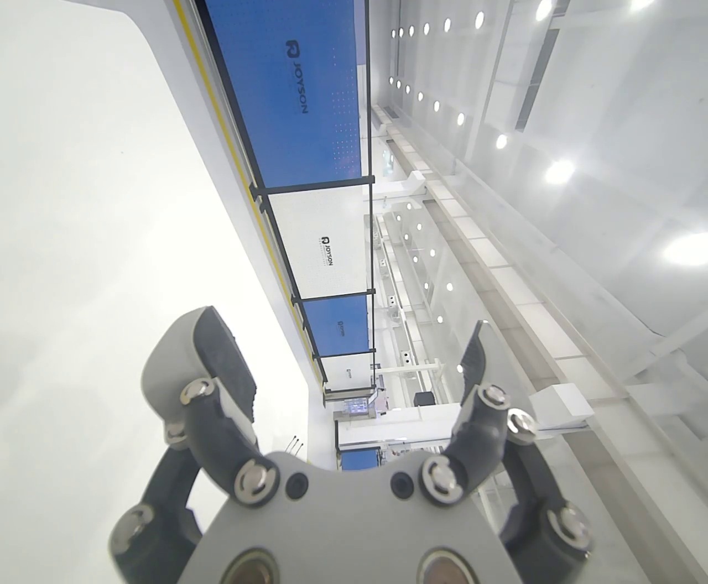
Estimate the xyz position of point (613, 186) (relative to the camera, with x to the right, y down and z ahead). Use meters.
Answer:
(2.577, -1.174, 2.322)

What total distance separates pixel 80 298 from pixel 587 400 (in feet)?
12.496

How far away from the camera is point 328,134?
1.883m

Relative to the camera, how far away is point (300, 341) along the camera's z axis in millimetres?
3434

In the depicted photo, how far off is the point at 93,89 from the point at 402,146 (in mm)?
7571

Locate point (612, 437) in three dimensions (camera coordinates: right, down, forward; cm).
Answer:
(261.9, 126.9, 235.8)

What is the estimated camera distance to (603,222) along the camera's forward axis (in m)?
2.488

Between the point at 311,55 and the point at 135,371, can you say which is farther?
the point at 311,55

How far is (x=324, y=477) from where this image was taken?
60mm

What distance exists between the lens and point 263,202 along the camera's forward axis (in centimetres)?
211.9

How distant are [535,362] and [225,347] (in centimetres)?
418.3

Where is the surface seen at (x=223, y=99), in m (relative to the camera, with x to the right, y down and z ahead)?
(-0.857, -1.453, 1.733)

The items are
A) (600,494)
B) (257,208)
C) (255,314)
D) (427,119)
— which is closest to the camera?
(255,314)

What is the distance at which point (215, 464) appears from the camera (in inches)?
2.62

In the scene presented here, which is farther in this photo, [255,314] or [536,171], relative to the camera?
[536,171]

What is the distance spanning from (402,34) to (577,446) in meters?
8.478

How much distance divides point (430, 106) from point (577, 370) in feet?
18.647

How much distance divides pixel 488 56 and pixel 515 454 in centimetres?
535.8

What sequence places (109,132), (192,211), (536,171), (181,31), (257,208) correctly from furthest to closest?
(536,171) > (257,208) > (181,31) > (192,211) > (109,132)

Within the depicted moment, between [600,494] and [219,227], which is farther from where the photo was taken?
[600,494]

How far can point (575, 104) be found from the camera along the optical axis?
8.226 feet

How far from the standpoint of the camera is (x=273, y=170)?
2.035 metres

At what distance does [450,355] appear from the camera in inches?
195.64
